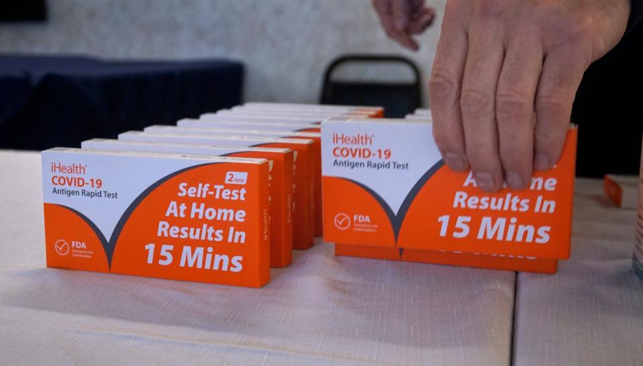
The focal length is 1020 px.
- Length of the chair backrest (longest side)? Answer in meters.
- about 0.43 m
